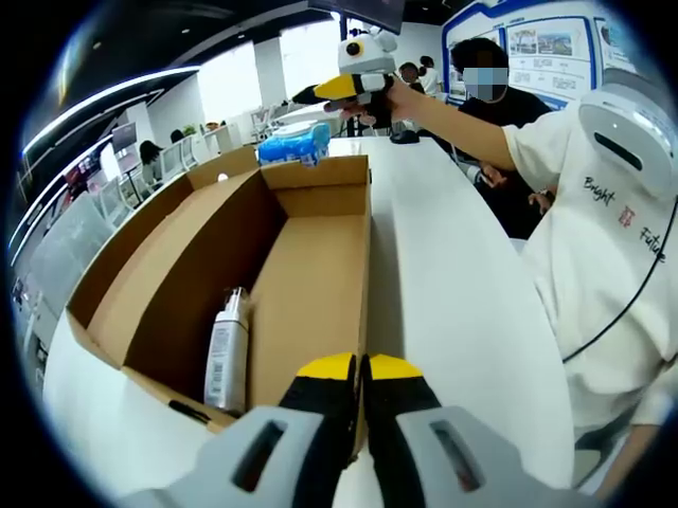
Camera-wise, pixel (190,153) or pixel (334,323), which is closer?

Pixel (334,323), I think.

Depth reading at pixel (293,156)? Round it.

Roughly 32 cm.

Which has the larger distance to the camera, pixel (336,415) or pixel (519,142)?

Pixel (519,142).

